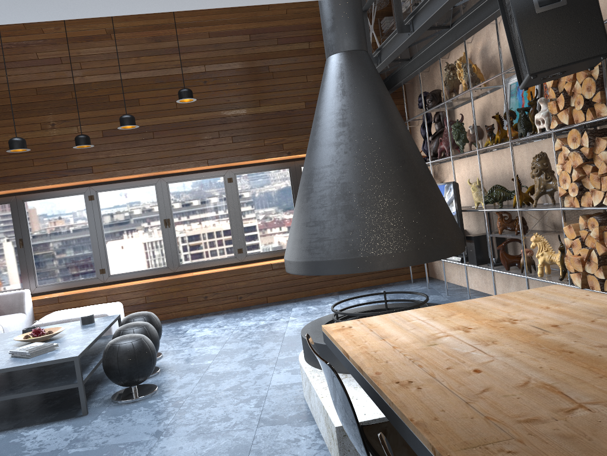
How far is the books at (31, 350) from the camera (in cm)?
405.4
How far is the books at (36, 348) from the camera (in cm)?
401.0
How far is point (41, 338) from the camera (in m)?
4.478
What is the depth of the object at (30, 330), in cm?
497.2
